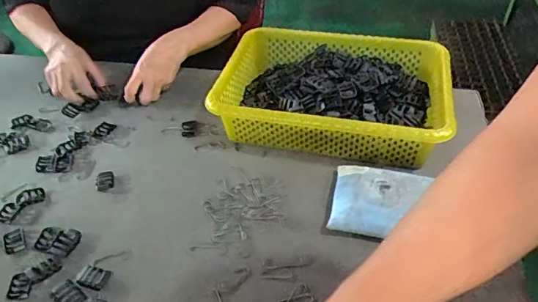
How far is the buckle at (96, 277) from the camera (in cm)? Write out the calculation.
Opposite edges: (77, 273), (107, 282)
Real span ≈ 3.7 cm
Apparent span = √((107 − 77)² + (282 − 273)²) = 31 px
Focal length ≈ 430 px
Distance = focal length × real span ÷ apparent span = 430 × 3.7 ÷ 31 = 51.3 cm
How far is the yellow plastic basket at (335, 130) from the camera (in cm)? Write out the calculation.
Opposite edges: (204, 100), (457, 125)
Real span ≈ 41.7 cm
Apparent span = √((457 − 204)² + (125 − 100)²) = 254 px
Distance = focal length × real span ÷ apparent span = 430 × 41.7 ÷ 254 = 70.6 cm
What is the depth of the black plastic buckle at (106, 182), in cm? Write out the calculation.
Opposite edges: (104, 171), (104, 191)
Real span ≈ 3.0 cm
Apparent span = 191 − 171 = 20 px
Distance = focal length × real span ÷ apparent span = 430 × 3.0 ÷ 20 = 64.5 cm
